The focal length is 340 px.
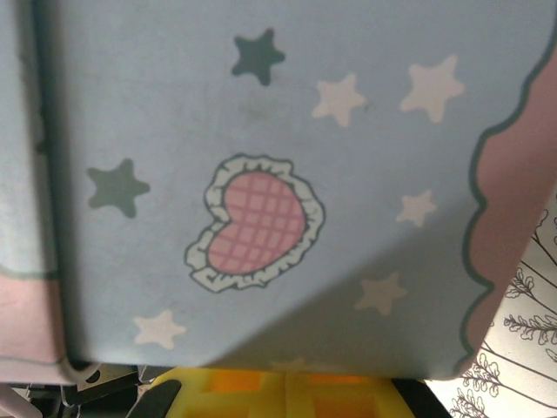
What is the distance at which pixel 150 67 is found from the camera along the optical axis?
0.146 ft

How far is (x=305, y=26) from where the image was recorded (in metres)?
0.043

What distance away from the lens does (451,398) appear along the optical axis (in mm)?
113

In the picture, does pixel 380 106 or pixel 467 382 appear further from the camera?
pixel 467 382

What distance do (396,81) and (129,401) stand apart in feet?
0.877

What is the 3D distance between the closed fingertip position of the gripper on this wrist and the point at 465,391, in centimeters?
6.4

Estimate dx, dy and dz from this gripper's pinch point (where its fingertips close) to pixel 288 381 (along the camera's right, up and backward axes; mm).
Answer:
(0, 4, 31)

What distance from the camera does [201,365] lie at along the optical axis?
59 millimetres

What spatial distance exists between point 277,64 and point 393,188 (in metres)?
0.024

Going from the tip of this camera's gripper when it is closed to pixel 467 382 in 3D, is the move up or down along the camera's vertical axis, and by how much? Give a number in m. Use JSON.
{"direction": "down", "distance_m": 0.019}

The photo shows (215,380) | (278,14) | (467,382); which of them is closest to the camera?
(278,14)

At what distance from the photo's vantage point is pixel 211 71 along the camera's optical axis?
1.75 inches

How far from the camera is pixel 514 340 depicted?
92 millimetres

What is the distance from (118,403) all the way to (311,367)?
0.228 metres

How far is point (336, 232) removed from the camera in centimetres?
5.2

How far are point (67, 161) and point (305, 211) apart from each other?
3.5 centimetres

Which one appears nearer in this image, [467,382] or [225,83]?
[225,83]

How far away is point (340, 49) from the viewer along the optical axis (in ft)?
0.144

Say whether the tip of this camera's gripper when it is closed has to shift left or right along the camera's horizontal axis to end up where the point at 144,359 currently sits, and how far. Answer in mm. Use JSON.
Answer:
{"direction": "left", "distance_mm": 25}

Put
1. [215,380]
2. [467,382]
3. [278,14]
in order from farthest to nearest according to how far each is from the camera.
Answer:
[467,382], [215,380], [278,14]

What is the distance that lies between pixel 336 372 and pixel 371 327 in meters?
0.011

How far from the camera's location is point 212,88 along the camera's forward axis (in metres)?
0.045

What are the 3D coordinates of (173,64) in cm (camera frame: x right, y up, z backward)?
(-1.4, 1.9, -4.4)

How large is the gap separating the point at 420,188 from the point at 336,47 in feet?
0.076

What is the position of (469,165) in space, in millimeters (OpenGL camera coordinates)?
(27, 6, -48)

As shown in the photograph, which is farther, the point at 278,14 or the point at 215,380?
the point at 215,380

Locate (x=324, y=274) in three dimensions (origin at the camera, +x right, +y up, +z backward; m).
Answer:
(0.007, -0.010, -0.054)
